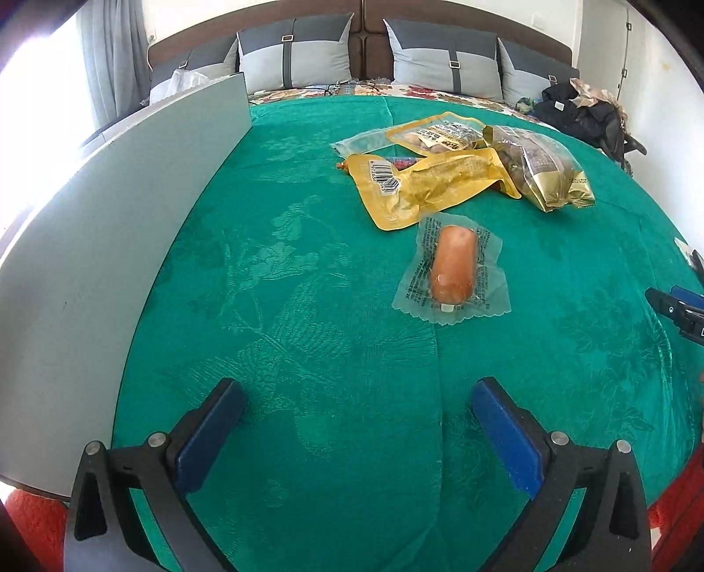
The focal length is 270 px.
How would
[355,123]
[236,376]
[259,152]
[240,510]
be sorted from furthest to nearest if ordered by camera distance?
[355,123] > [259,152] > [236,376] > [240,510]

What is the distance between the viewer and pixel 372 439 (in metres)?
0.10

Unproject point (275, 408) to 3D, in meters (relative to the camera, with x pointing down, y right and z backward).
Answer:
(0.046, -0.035, -0.108)

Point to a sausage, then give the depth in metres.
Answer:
[453, 268], 0.132 metres

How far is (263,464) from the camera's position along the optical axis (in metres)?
0.09

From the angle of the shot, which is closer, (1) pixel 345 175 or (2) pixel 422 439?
(2) pixel 422 439

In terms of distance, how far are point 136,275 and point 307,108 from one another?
43.0 cm

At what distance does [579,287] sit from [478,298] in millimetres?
94

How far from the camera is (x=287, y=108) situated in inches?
16.11

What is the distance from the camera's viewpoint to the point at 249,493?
84mm

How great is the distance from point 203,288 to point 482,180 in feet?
0.77

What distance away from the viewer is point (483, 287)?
14.5cm

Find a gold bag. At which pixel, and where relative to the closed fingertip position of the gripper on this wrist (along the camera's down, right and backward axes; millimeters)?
(546, 175), offset (-143, 163, -40)

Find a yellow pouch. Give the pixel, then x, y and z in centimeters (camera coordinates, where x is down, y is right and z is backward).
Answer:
[431, 187], at (-8.5, 5.6, -18.3)

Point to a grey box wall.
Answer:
[110, 263]

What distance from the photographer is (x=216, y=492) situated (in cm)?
8.3

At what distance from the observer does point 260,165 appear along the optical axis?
0.25m

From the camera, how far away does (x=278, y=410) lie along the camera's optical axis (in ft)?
0.35

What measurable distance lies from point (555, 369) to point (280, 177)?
0.26 meters

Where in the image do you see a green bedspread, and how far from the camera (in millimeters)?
(307, 308), 139 millimeters

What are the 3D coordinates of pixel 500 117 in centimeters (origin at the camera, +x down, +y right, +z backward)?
(-40.6, 31.8, -42.7)

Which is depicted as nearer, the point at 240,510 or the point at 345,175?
the point at 240,510
